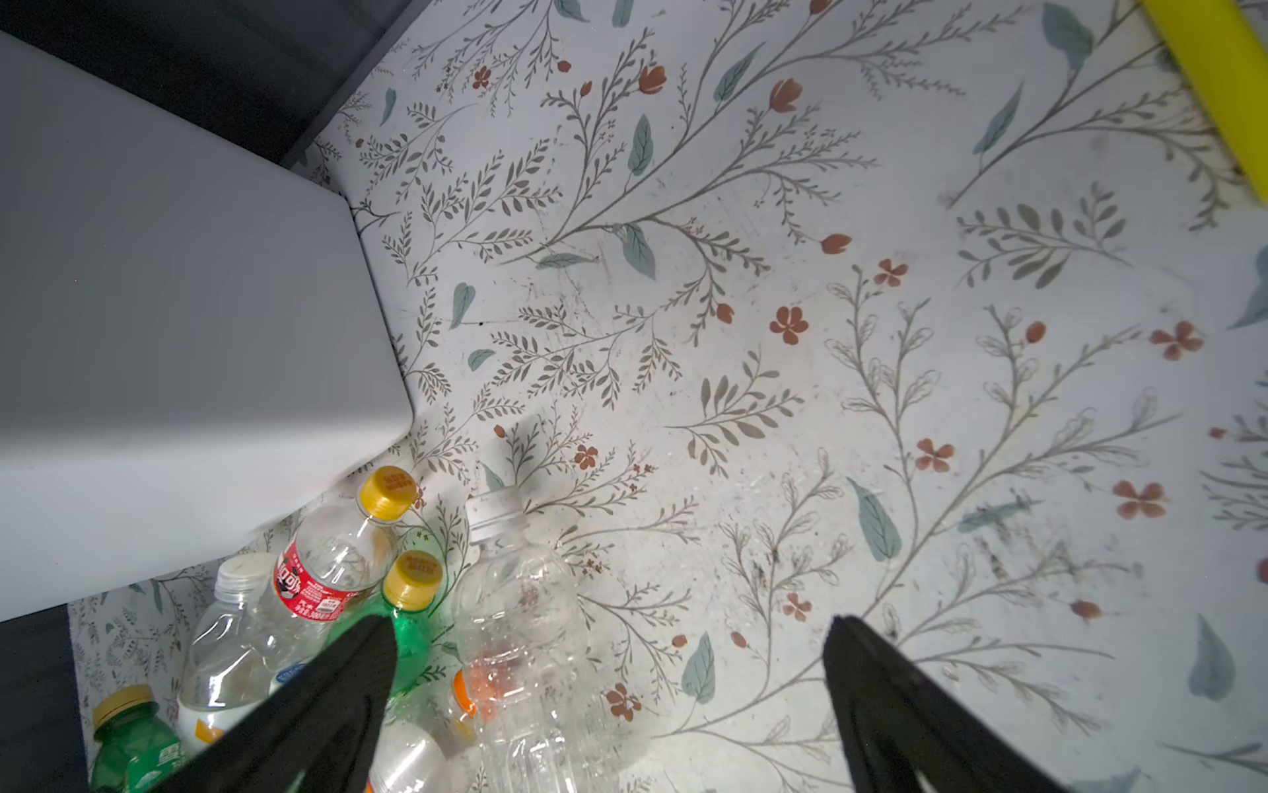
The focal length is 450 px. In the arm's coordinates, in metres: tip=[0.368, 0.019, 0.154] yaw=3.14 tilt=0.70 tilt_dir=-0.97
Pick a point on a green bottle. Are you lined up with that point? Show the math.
Green bottle: at (139, 758)
Spot straight below the gripper: (730, 517)
Offset right in the image ≈ -0.375 m
Offset up in the image ≈ -0.159 m
Image right, in the arm's axes = (cos(yaw), sin(yaw)) = (cos(3.14), sin(3.14)) = (-1.000, 0.002)
Image up, in the arm's axes = (-sin(yaw), cos(yaw)) = (-0.002, -1.000)
Move = offset right · image right + offset up · image up = -0.375 · (-1.000, 0.002) + (-0.159) · (-0.002, -1.000) = (0.375, 0.158) m
New position = tip + move = (0.368, 0.019) + (0.375, 0.158) = (0.743, 0.177) m
Length of the move = √(0.375² + 0.158²) = 0.407 m
Lined up (within 0.02 m)? 0.407 ≥ 0.02, so no
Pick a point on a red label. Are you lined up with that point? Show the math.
Red label: at (314, 601)
Spot straight below the gripper: (730, 517)
Offset right in the image ≈ -0.245 m
Offset up in the image ≈ -0.056 m
Image right, in the arm's axes = (cos(yaw), sin(yaw)) = (cos(3.14), sin(3.14)) = (-1.000, 0.002)
Image up, in the arm's axes = (-sin(yaw), cos(yaw)) = (-0.002, -1.000)
Move = offset right · image right + offset up · image up = -0.245 · (-1.000, 0.002) + (-0.056) · (-0.002, -1.000) = (0.245, 0.056) m
New position = tip + move = (0.368, 0.019) + (0.245, 0.056) = (0.613, 0.075) m
Length of the move = √(0.245² + 0.056²) = 0.251 m
Lined up (within 0.02 m)? 0.251 ≥ 0.02, so no
